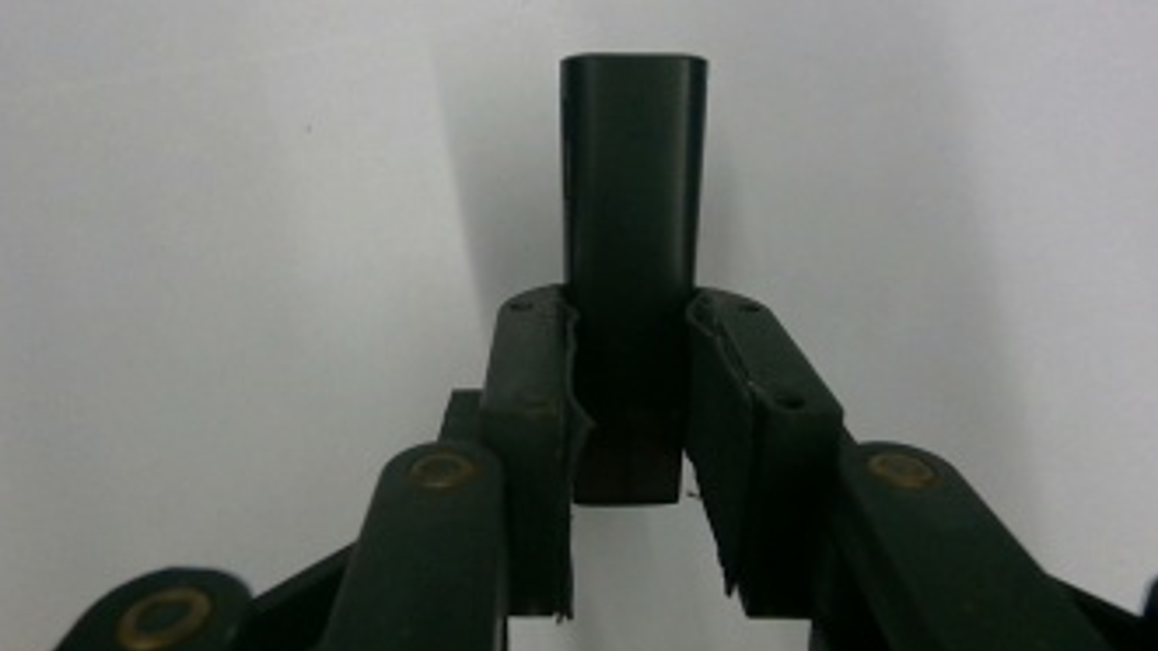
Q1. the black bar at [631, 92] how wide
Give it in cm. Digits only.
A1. 1.5

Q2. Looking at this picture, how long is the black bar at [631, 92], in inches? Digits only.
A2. 2.1

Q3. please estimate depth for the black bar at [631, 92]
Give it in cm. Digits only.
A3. 8.4

